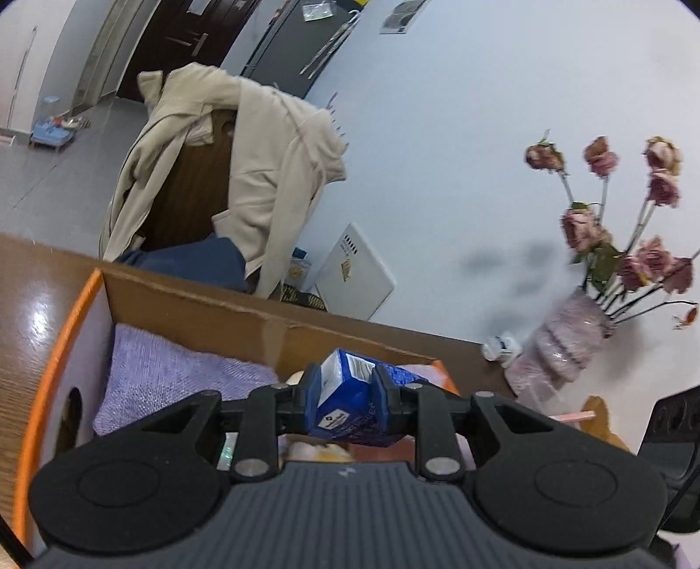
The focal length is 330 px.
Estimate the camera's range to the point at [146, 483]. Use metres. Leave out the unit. 0.046
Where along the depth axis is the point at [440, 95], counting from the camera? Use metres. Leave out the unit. 1.090
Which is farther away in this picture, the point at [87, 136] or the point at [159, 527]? point at [87, 136]
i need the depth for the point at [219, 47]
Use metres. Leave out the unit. 2.932
